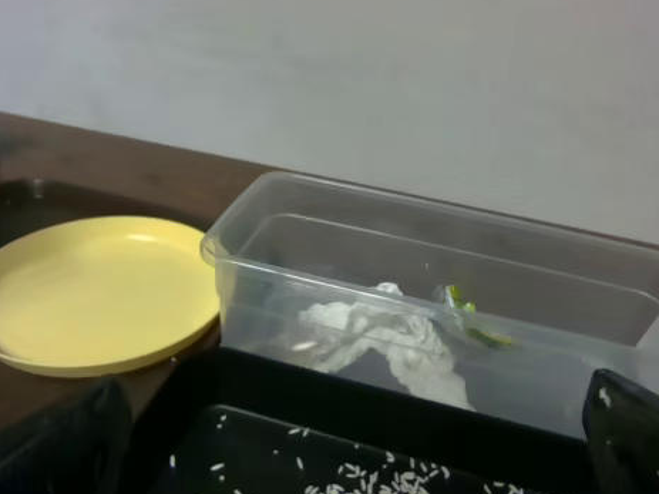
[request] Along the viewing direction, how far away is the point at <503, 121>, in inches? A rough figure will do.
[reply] Roughly 21in.
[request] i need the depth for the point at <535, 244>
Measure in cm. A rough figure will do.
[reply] Looks like 34cm.
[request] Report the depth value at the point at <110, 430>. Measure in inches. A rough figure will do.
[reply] It's about 4in away.
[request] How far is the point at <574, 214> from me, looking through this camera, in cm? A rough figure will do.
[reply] 57cm or so.
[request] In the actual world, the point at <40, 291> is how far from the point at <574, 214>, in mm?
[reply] It's about 575mm.
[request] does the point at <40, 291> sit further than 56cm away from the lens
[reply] no
